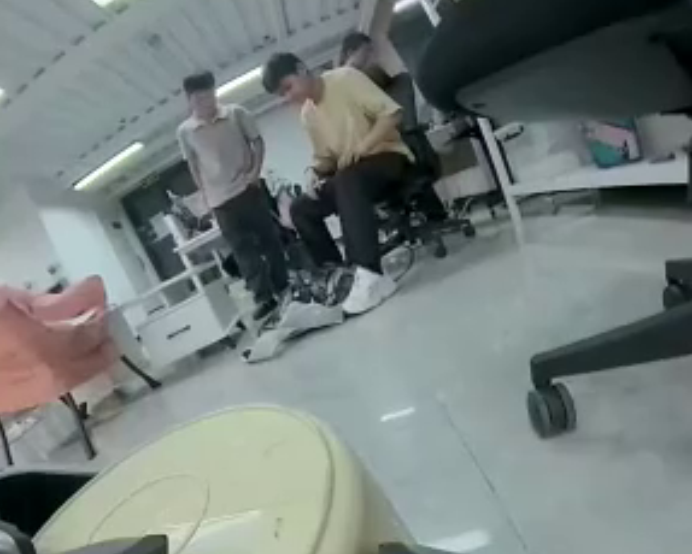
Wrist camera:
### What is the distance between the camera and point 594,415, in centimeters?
About 44 cm from the camera.

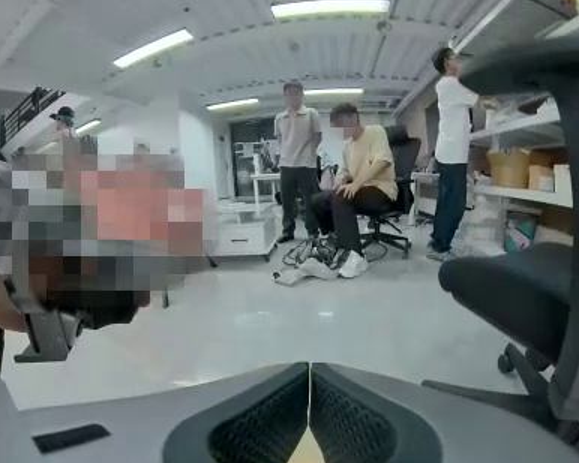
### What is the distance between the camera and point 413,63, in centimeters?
About 346 cm from the camera.

